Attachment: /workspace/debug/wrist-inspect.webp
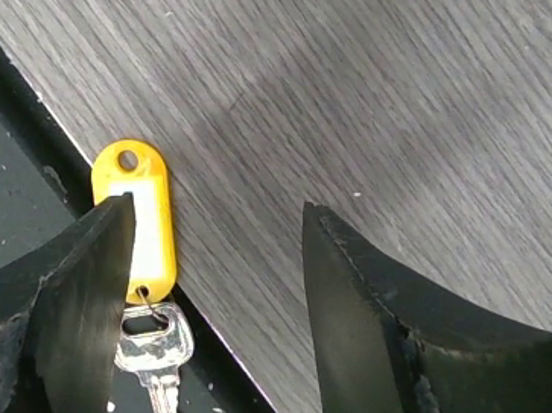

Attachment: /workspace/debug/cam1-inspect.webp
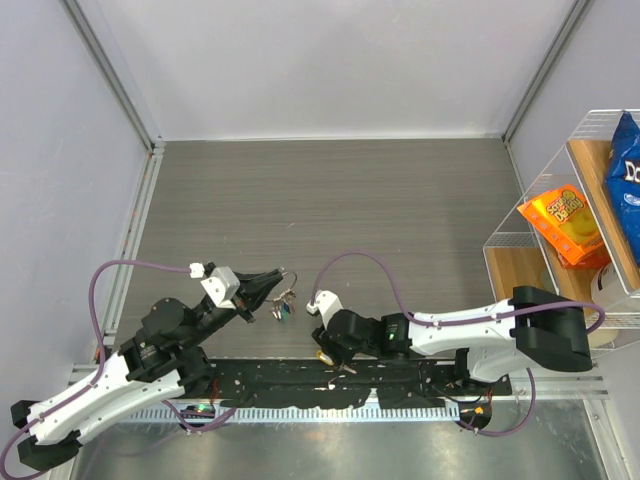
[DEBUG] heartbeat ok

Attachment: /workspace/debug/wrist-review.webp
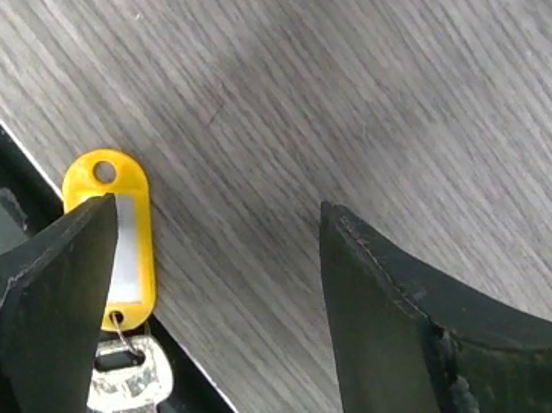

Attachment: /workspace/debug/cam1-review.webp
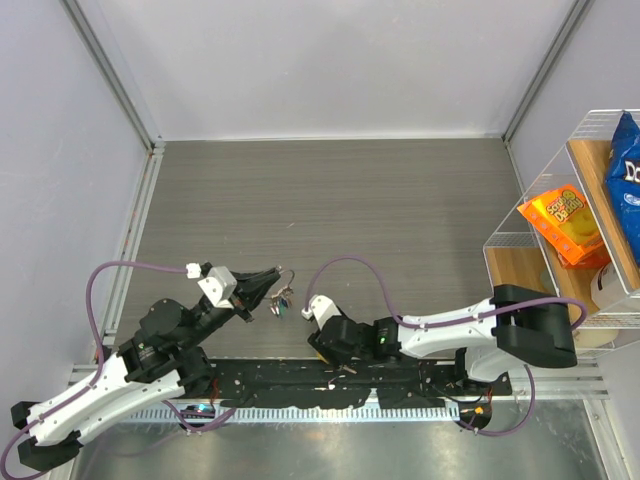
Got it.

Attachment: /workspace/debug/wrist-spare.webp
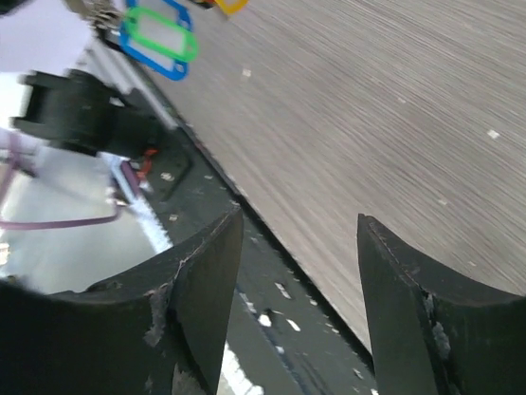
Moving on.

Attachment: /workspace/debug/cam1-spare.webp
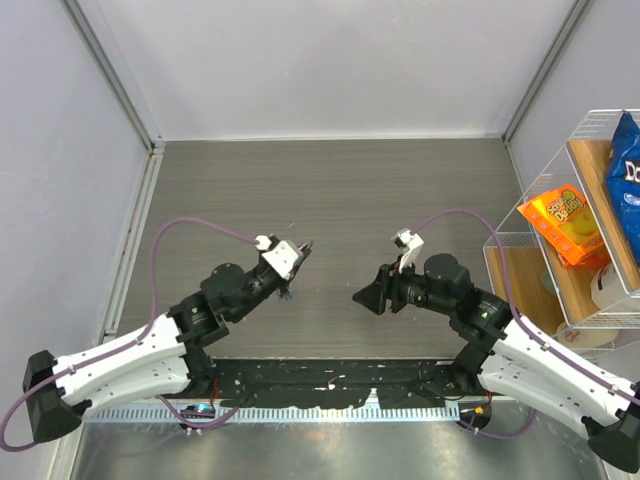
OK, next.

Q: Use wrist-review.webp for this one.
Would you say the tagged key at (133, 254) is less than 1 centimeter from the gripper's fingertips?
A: no
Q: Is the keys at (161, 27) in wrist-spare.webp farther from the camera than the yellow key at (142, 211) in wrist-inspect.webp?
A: yes
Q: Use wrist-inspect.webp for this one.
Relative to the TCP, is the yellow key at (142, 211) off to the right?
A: no
